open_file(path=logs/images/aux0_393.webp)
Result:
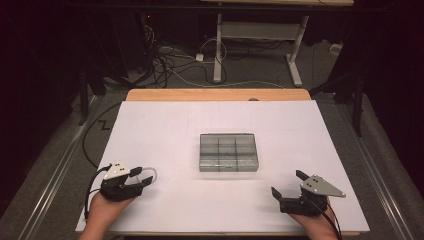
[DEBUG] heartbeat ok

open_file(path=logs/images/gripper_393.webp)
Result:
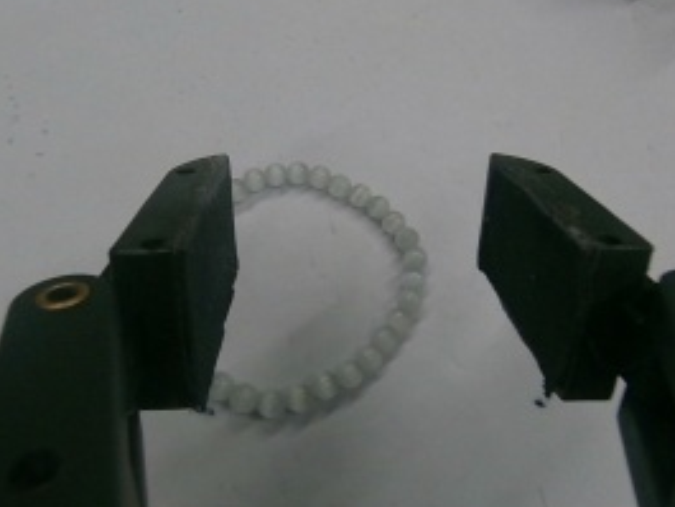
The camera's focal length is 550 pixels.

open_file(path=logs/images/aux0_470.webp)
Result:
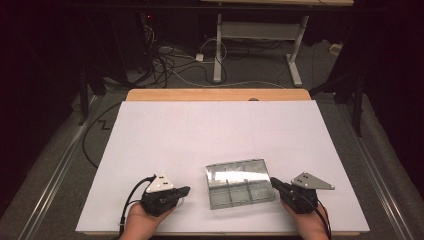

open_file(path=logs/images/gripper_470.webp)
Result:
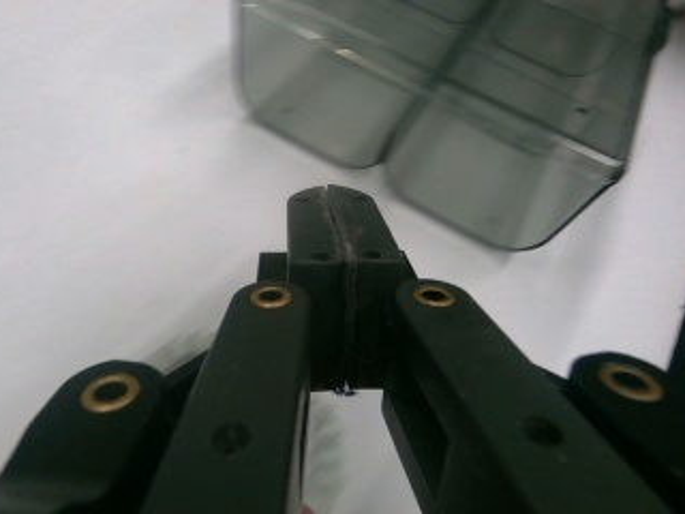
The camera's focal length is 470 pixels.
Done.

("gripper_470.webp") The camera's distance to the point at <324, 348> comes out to 86 mm.
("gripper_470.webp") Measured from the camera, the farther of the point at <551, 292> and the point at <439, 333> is the point at <551, 292>.
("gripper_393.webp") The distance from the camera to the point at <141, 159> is 148 mm.
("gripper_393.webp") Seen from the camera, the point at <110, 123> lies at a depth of 153 mm.
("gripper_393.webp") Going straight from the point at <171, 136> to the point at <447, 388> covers 98 mm.
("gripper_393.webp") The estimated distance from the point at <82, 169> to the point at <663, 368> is 137 mm.
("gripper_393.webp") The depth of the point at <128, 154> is 148 mm.
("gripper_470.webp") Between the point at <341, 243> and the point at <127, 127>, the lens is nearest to the point at <341, 243>.
